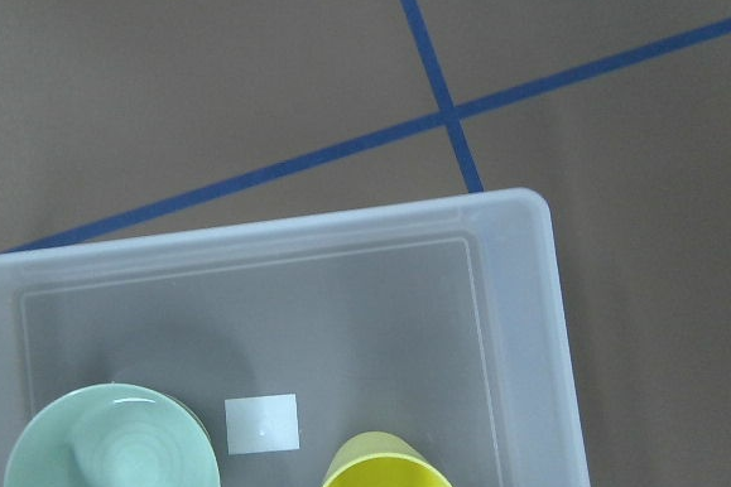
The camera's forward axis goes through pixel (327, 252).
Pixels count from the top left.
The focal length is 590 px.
Estimate where the small white label is relative to the camera in 3D, returning x, y, z in centimetres with axes x right, y down, z forward.
Answer:
-4.0, 10.9, 37.5
